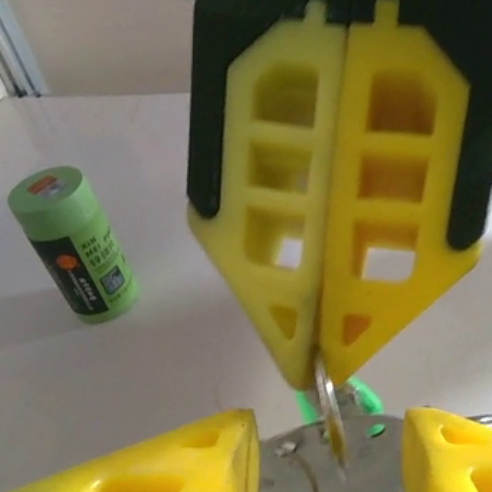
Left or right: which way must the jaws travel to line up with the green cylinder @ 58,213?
left

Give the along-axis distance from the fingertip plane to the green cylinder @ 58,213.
251mm

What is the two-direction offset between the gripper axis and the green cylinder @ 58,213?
left 167mm and down 73mm

